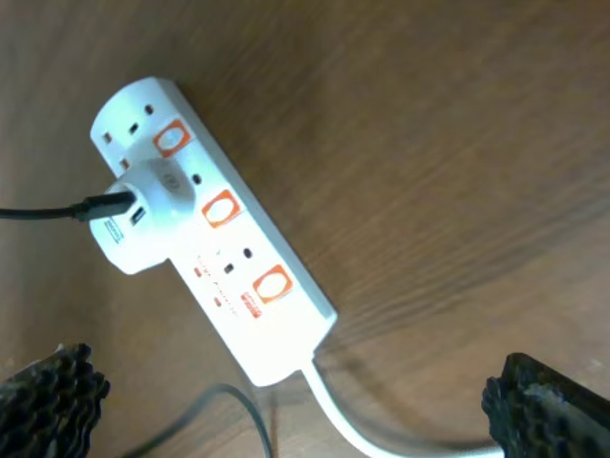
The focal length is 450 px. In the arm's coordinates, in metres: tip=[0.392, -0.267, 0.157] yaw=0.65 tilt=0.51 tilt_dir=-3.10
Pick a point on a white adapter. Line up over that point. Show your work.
White adapter: pixel (195, 223)
Where the gripper would land: (428, 233)
Error right in the image ≈ -0.133 m
Error up in the image ≈ -0.001 m
Image right, in the arm's axes = (cos(yaw), sin(yaw)) = (cos(0.65), sin(0.65)) = (0.796, 0.605)
Image up, in the arm's axes = (-sin(yaw), cos(yaw)) = (-0.605, 0.796)
Move = error right × image right + error up × image up = -0.133 × (0.796, 0.605) + (-0.001) × (-0.605, 0.796) = (-0.105, -0.081) m
New position = tip + move = (0.392, -0.267) + (-0.105, -0.081) = (0.287, -0.348) m
Distance to move = √((-0.105)² + (-0.081)²) = 0.133 m
Lined up to begin with (within 0.02 m)? 0.133 ≥ 0.02, so no
